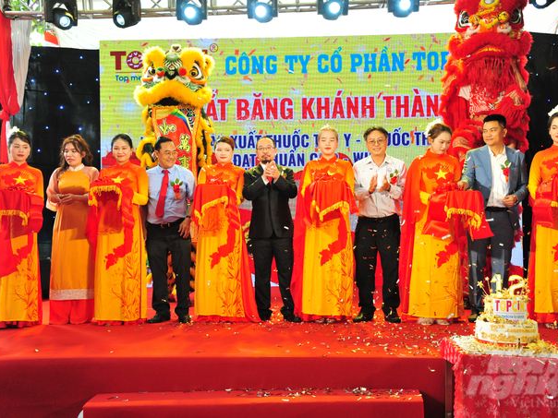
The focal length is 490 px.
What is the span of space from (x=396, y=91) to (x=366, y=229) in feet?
8.90

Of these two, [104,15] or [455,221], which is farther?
[104,15]

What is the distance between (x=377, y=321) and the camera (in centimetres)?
381

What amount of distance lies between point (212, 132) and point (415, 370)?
3.31 metres

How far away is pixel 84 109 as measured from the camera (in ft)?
21.1

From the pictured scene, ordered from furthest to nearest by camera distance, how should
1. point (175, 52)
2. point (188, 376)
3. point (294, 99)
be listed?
1. point (294, 99)
2. point (175, 52)
3. point (188, 376)

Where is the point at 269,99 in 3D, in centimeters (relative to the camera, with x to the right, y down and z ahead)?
(-12, -137, 608)

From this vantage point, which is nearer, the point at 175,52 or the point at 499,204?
the point at 499,204

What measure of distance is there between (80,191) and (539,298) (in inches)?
148

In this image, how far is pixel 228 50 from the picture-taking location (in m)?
6.13

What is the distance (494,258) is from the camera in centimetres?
371

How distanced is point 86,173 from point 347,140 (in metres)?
3.12

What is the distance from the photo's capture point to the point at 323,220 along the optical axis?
383cm

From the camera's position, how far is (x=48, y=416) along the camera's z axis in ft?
9.47

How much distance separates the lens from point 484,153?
12.5 ft

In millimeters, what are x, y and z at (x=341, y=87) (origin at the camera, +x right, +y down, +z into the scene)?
(773, -1509, 6027)

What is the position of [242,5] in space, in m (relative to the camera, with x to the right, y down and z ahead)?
(-0.42, -2.35, 5.64)

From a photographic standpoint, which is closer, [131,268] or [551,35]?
[131,268]

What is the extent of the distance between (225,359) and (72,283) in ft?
6.02

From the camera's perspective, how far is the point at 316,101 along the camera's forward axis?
6042 mm

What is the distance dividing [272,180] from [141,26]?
3.75 metres

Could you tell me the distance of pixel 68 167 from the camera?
14.0 ft

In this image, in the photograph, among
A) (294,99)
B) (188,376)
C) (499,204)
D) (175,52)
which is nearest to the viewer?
(188,376)
